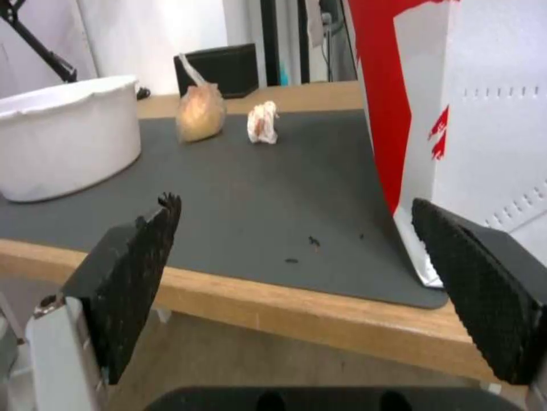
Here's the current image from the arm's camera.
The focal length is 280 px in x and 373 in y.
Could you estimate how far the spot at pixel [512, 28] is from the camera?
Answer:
about 13.9 cm
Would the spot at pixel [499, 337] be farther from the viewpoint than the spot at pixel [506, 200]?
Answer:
no
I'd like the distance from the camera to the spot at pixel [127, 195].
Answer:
about 35.2 cm
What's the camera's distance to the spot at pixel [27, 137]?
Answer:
about 32.2 cm
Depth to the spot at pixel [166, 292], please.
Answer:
about 23.7 cm
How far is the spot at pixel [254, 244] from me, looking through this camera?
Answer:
about 25.4 cm
